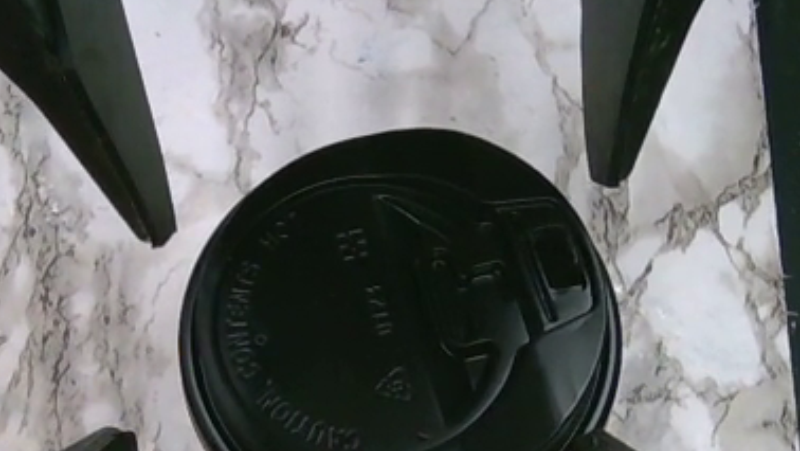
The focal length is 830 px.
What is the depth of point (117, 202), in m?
0.148
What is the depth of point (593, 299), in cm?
15.6
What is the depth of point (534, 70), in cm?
32.1
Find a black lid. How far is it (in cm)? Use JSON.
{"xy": [403, 337], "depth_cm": 15.7}
